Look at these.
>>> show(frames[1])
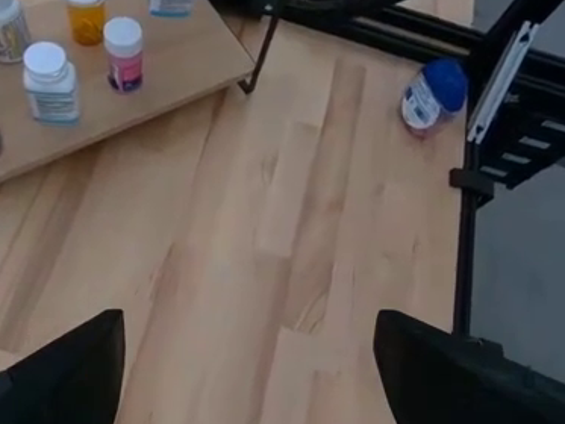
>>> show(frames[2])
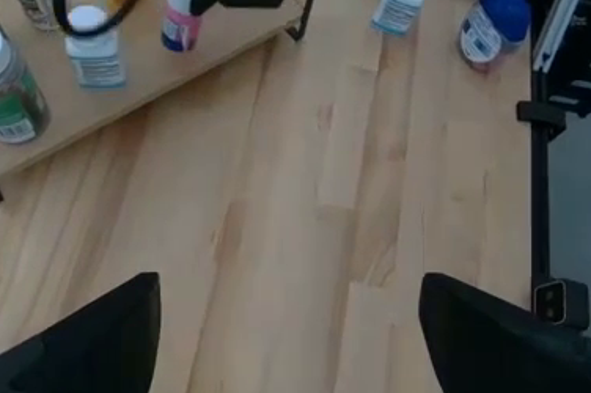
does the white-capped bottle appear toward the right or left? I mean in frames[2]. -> left
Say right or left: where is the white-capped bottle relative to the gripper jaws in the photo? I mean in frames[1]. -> left
